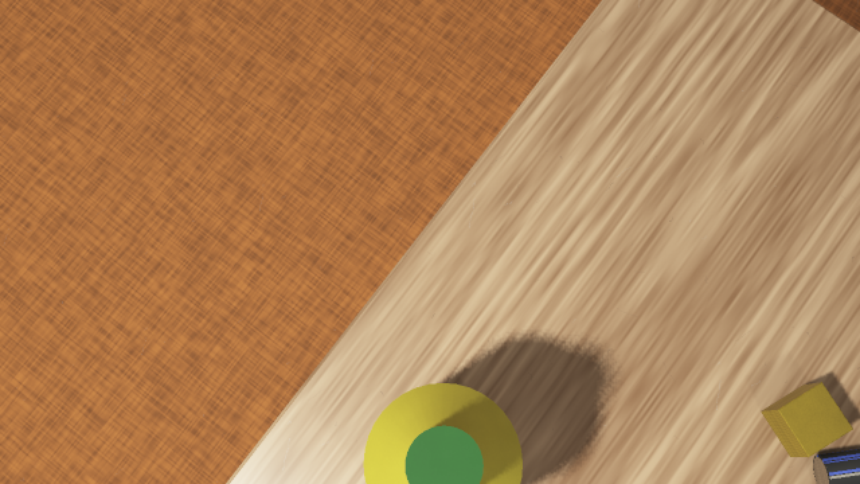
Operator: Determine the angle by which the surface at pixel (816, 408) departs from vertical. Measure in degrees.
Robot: 90
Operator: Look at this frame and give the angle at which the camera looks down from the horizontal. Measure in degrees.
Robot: 78
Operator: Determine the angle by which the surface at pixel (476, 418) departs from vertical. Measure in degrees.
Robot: 34
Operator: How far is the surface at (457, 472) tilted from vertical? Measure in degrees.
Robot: 90
